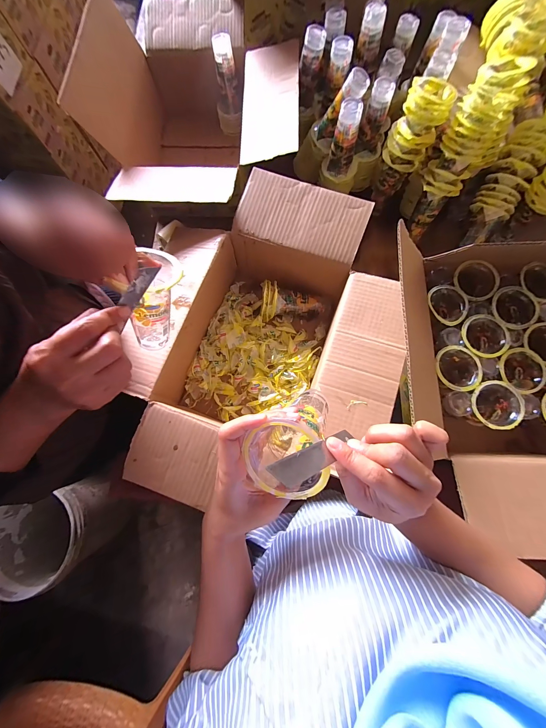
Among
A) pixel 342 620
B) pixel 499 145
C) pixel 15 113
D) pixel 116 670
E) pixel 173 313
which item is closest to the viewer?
pixel 342 620

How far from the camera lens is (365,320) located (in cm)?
43.9

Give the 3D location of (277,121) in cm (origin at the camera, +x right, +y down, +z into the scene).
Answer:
(1.0, -48.6, 53.8)

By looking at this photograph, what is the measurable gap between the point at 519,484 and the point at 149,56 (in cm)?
111.2

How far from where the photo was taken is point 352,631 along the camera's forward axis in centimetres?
18.4

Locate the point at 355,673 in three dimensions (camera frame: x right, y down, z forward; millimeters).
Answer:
(51, 191, 166)

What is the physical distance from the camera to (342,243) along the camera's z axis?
0.467m

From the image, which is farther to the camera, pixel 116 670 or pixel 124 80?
pixel 116 670

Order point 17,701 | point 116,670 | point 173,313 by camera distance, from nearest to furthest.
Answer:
point 173,313, point 17,701, point 116,670

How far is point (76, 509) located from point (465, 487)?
1009 millimetres

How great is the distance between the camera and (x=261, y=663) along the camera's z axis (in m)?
0.184

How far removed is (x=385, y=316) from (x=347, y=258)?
0.122 m

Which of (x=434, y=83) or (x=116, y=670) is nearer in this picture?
(x=434, y=83)

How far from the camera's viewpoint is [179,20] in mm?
611

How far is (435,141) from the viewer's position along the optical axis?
505mm

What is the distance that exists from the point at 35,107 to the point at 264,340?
116.3cm

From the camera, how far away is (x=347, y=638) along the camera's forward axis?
18.0cm

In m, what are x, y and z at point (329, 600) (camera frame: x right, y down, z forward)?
(0.044, 0.184, 0.208)

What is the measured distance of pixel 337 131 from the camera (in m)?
0.512

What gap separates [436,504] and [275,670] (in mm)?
186

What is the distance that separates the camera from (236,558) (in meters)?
0.258

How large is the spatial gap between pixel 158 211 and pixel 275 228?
341 mm
